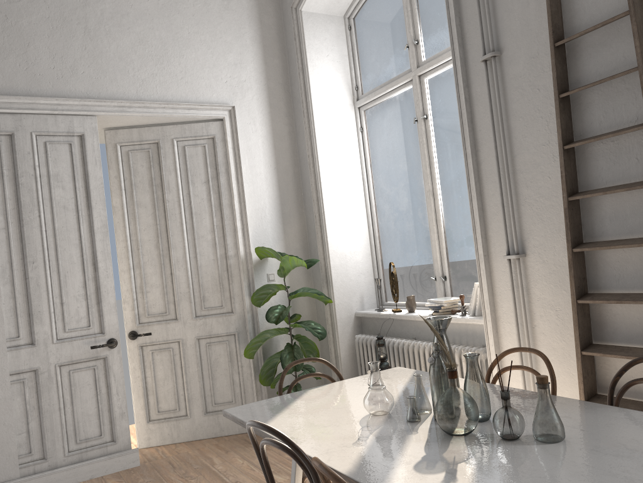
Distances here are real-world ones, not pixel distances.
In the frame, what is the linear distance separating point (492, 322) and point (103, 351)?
296cm

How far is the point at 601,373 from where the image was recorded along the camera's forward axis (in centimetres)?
281

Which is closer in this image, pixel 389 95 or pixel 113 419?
pixel 113 419

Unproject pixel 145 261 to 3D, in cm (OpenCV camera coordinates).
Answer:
(-155, 14, 492)

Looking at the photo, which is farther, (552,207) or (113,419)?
(113,419)

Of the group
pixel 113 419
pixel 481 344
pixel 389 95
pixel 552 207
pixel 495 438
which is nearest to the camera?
pixel 495 438

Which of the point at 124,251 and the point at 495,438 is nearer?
the point at 495,438

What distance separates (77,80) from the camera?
4.43m

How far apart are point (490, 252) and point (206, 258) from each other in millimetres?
2611

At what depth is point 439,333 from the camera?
2.35m

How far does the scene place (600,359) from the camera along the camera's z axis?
2.81 m

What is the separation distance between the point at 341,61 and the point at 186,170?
70.1 inches

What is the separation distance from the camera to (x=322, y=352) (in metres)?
5.30

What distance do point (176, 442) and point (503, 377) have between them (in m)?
2.96

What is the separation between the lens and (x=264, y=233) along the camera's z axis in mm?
5127

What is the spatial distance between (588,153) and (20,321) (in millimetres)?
3947

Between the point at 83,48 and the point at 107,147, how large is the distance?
837 millimetres

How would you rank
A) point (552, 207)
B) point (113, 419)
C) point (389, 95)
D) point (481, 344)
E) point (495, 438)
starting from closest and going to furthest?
1. point (495, 438)
2. point (552, 207)
3. point (481, 344)
4. point (113, 419)
5. point (389, 95)

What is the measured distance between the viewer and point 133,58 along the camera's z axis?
4.65m

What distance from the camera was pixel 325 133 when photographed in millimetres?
5107

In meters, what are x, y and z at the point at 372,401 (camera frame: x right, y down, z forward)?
(0.21, 0.65, 2.34)

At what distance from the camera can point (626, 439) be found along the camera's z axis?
1798 mm

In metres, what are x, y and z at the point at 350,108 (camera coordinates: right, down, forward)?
(0.27, -1.30, 5.26)
